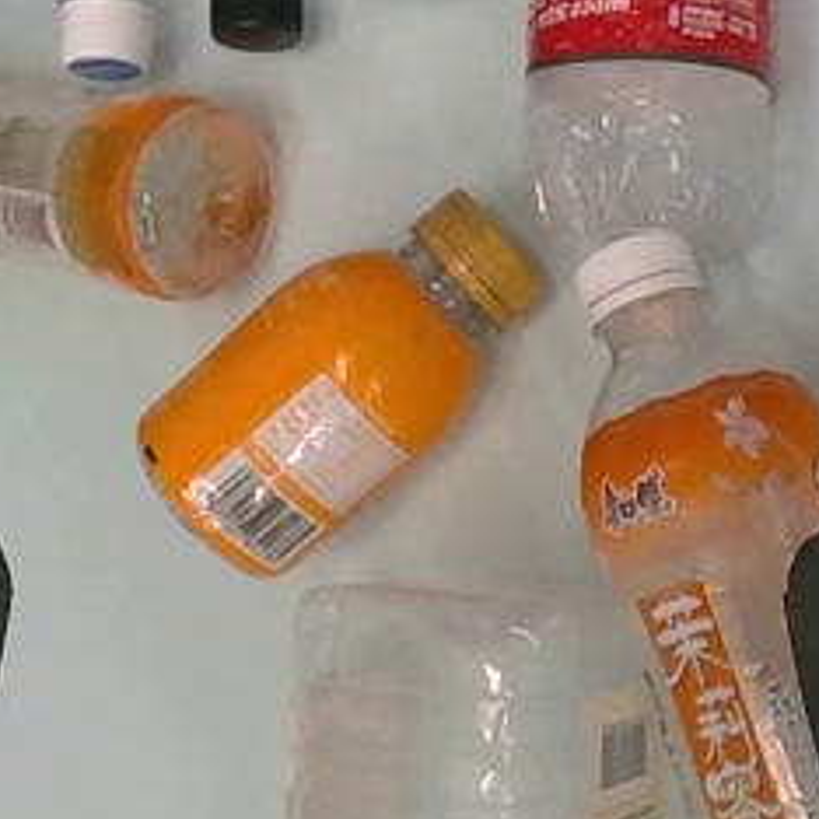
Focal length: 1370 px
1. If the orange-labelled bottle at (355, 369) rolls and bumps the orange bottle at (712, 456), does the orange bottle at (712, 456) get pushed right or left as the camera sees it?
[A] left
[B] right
B
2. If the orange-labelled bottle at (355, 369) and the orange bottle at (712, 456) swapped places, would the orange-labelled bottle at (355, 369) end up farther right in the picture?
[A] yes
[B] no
A
